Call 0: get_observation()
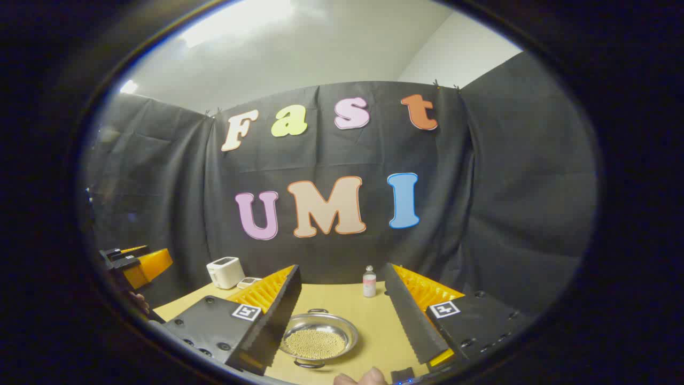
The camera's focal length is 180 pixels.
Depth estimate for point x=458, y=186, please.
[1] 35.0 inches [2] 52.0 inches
1
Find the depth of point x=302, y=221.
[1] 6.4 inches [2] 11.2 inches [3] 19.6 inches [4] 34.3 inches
4
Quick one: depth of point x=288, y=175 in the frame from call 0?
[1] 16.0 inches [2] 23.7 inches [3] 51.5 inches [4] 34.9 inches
4
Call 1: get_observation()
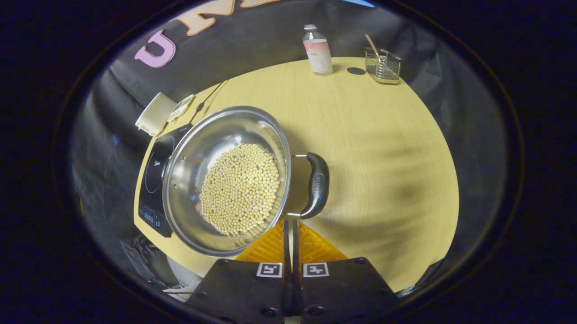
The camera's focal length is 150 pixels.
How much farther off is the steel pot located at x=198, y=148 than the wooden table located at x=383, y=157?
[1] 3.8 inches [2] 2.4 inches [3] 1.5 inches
2
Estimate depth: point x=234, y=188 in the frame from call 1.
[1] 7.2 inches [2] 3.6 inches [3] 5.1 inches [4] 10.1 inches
4
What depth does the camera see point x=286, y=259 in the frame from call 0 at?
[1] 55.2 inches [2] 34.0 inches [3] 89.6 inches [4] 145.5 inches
2
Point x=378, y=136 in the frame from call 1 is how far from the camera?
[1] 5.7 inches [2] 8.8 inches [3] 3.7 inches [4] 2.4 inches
2
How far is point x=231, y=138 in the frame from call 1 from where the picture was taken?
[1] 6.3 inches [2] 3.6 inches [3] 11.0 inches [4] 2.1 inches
3
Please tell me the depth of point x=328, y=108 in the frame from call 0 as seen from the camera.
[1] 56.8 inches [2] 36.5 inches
2
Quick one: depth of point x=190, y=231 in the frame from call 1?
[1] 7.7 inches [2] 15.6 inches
1
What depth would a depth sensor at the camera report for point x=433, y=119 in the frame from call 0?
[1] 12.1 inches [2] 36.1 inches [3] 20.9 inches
2
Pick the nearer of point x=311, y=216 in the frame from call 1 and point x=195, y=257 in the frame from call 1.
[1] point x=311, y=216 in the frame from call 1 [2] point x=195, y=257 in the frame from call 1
1
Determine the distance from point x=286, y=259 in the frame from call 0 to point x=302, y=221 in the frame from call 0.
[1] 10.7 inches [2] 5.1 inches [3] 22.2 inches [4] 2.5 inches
1
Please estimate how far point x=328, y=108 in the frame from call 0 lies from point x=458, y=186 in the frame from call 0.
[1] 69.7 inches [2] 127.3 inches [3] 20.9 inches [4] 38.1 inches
4
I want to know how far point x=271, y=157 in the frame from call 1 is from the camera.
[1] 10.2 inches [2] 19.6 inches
1
